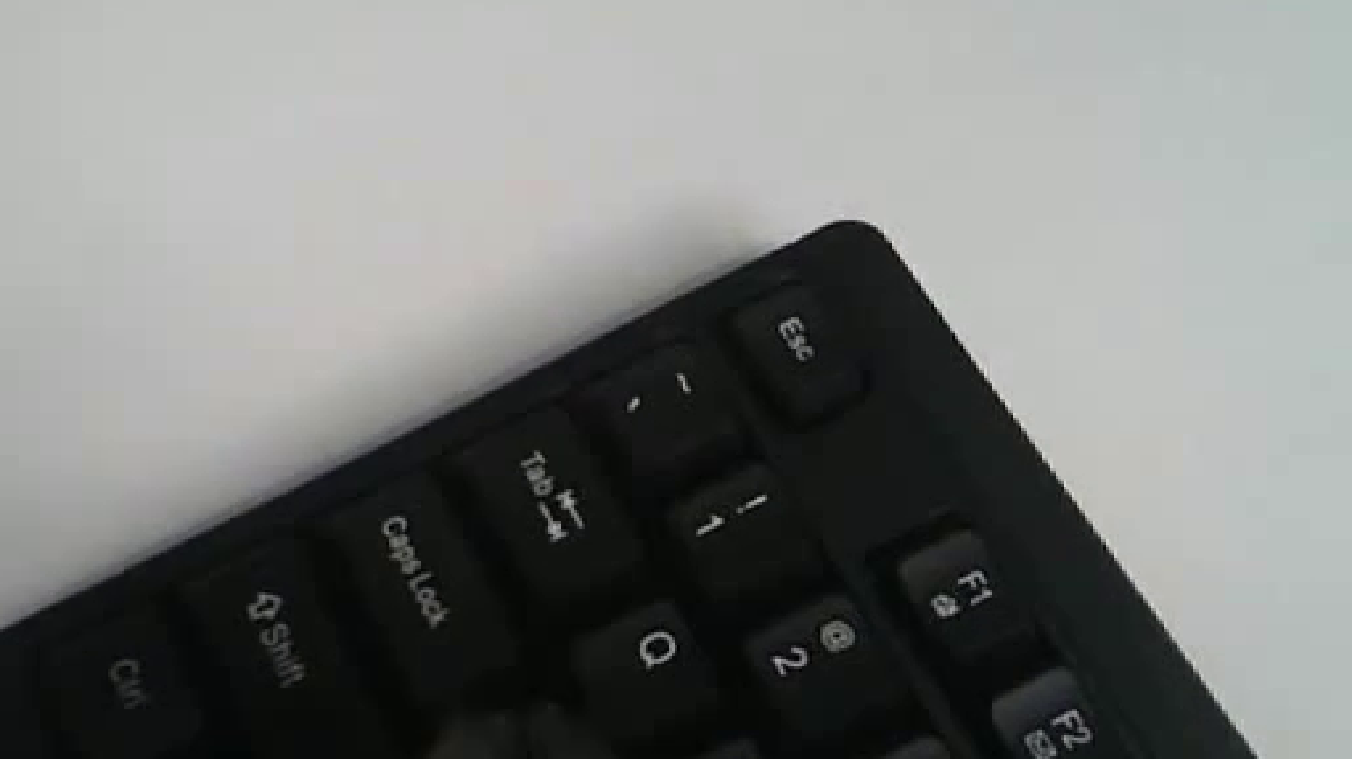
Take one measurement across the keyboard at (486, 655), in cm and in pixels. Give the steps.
Physical span ≈ 14.3 cm
Edge pixels: (47, 609), (1236, 734)
Apparent span = √((1236 - 47)² + (734 - 609)²) = 1196 px
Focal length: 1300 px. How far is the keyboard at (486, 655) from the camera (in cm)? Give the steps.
Distance = focal length · physical span / apparent span = 1300 · 14.3 / 1196 = 15.5 cm
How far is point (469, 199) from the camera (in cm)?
20.0
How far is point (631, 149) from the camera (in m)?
0.20
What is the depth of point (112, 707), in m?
0.16
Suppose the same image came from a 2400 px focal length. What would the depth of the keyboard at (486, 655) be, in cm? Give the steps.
Distance = focal length · physical span / apparent span = 2400 · 14.3 / 1196 = 28.7 cm
